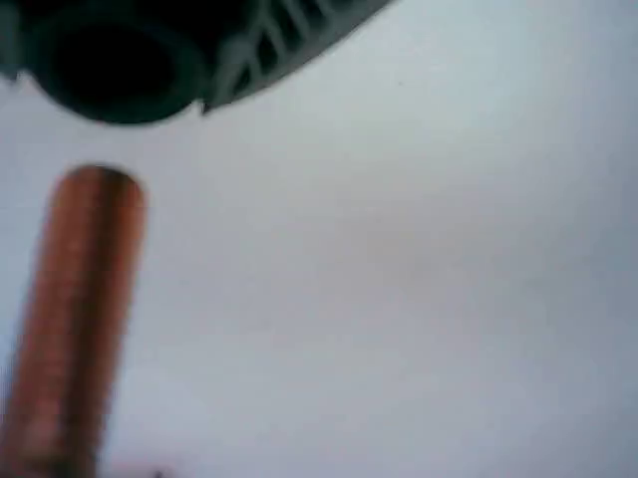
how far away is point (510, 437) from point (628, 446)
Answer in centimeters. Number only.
5.0
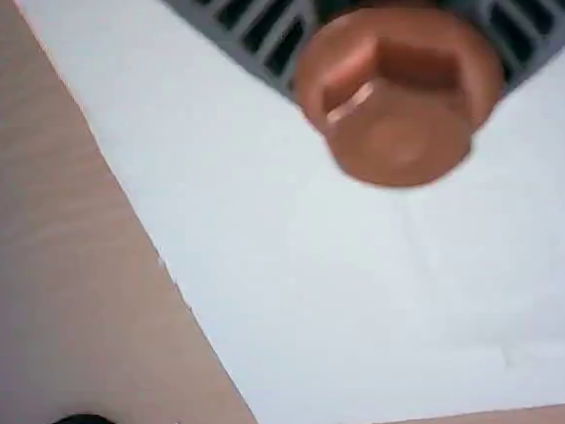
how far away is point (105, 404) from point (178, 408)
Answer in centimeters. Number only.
3.8
